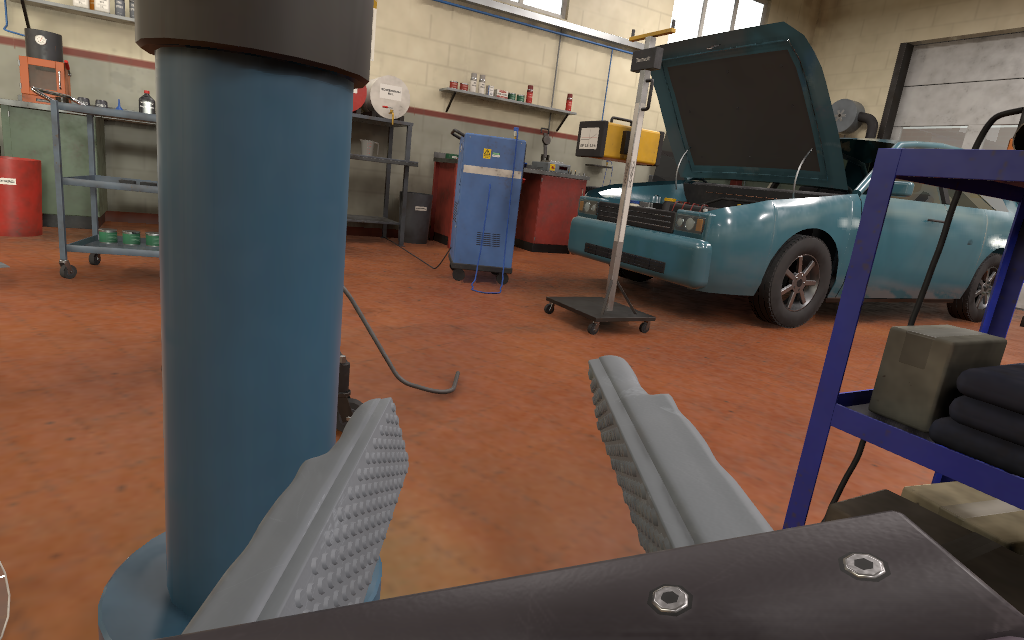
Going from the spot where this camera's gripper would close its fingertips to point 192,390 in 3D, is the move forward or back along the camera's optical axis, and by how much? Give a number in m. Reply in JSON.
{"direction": "forward", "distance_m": 0.045}

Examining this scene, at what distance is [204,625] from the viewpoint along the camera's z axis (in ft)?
0.297

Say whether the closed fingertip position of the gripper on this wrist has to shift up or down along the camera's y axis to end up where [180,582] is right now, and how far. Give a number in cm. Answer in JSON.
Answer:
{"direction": "down", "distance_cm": 8.4}

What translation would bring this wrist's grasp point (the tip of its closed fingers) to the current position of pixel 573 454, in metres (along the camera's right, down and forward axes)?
(0.183, 0.361, 1.519)

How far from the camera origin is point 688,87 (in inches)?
181.00

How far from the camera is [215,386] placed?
0.226 metres

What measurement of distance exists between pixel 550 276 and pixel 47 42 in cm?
412.9

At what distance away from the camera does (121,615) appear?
251 millimetres

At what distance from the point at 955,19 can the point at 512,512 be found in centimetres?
863.2

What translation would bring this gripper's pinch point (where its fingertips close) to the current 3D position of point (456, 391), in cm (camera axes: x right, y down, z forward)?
(-19.2, 22.5, 190.0)

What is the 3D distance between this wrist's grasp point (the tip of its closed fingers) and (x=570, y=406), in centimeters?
192.0

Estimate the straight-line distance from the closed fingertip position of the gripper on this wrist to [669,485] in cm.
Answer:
8.7

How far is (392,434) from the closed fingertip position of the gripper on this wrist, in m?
0.033

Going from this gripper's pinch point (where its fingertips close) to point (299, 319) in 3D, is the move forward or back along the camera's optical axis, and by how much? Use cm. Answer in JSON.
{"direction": "forward", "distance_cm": 5.0}

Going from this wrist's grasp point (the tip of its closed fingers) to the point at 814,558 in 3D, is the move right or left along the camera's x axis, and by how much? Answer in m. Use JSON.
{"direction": "right", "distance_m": 0.038}

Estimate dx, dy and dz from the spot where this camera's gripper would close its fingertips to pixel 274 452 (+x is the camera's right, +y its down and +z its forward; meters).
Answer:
(-0.092, 0.025, 0.057)

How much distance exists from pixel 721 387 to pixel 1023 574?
68.25 inches

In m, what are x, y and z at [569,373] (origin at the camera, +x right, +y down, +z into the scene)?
(0.239, 0.222, 2.436)

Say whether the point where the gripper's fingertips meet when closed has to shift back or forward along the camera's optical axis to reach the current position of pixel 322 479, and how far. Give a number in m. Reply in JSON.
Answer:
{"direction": "back", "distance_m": 0.051}

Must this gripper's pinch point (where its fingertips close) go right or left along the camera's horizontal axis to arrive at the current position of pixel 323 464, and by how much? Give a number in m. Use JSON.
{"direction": "left", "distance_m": 0.040}
